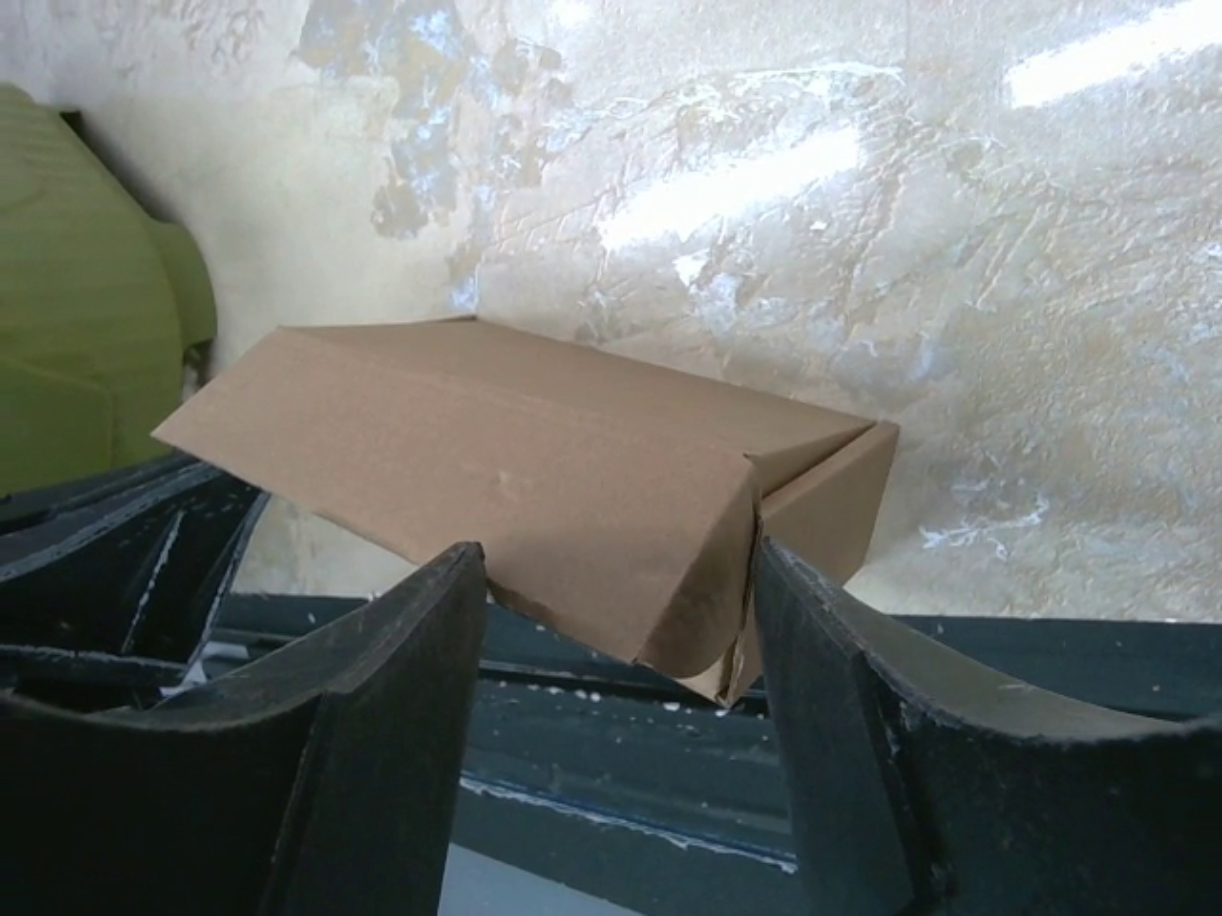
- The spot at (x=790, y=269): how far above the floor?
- 0.0 centimeters
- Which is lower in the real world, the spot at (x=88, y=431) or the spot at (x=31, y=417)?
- The spot at (x=88, y=431)
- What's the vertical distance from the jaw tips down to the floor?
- 11.2 centimeters
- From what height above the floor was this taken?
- 22.2 centimeters
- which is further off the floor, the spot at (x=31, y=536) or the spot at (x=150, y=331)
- The spot at (x=31, y=536)
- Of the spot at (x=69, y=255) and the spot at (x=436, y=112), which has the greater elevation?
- The spot at (x=69, y=255)
